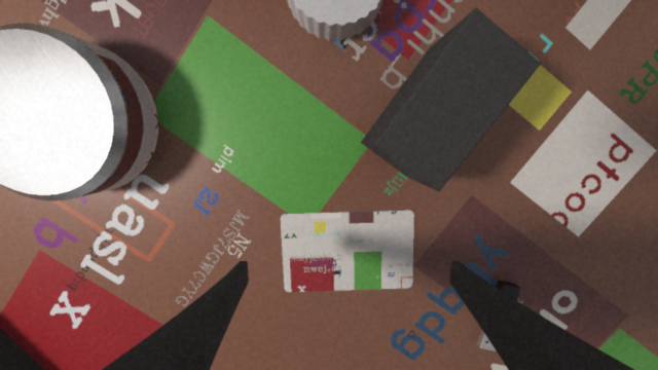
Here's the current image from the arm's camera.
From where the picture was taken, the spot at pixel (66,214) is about 176 millimetres away.
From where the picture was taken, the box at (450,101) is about 118 millimetres away.
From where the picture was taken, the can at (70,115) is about 133 millimetres away.
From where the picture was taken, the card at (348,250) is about 182 millimetres away.
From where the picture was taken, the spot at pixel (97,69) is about 131 millimetres away.
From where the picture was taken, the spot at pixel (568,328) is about 195 millimetres away.
